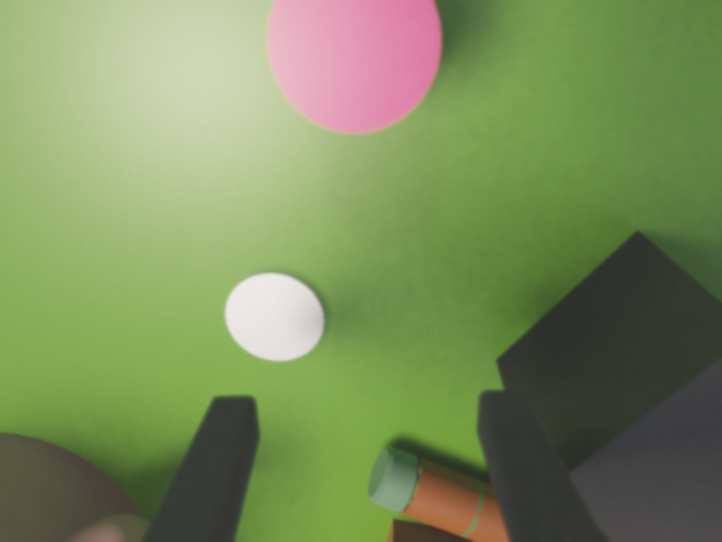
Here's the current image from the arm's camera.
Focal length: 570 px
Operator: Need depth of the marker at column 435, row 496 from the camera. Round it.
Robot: It's roughly 0.14 m from the lens.
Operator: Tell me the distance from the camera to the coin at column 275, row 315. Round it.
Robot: Close to 0.13 m.
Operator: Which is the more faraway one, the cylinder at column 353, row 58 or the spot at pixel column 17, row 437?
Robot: The more distant is the spot at pixel column 17, row 437.
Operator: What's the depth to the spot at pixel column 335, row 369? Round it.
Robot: The camera is 0.14 m from the spot at pixel column 335, row 369.
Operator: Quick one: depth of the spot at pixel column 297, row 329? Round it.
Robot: 0.13 m from the camera.
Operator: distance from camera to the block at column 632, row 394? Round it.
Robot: It's about 0.09 m away.
